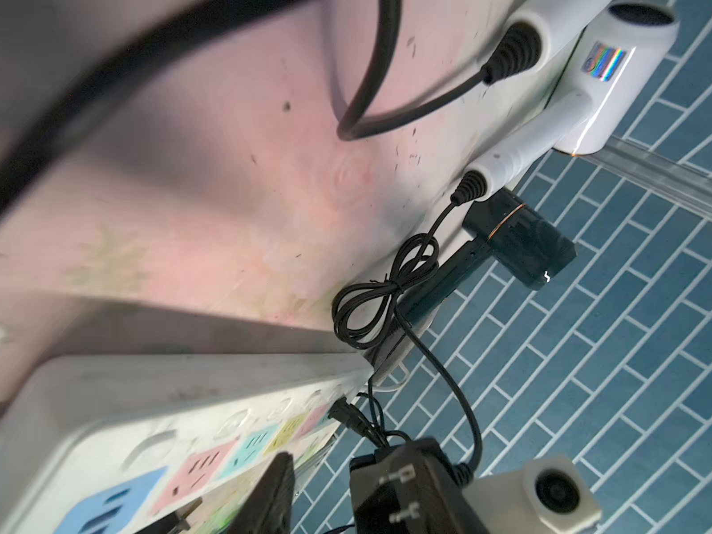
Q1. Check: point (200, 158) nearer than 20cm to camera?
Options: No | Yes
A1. Yes

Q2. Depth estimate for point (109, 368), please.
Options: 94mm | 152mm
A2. 94mm

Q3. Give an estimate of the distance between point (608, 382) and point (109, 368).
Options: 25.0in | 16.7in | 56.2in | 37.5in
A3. 25.0in

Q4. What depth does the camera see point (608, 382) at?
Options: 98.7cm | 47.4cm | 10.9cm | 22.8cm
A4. 47.4cm

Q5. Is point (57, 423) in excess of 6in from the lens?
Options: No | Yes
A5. No

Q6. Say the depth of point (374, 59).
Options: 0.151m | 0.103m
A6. 0.103m

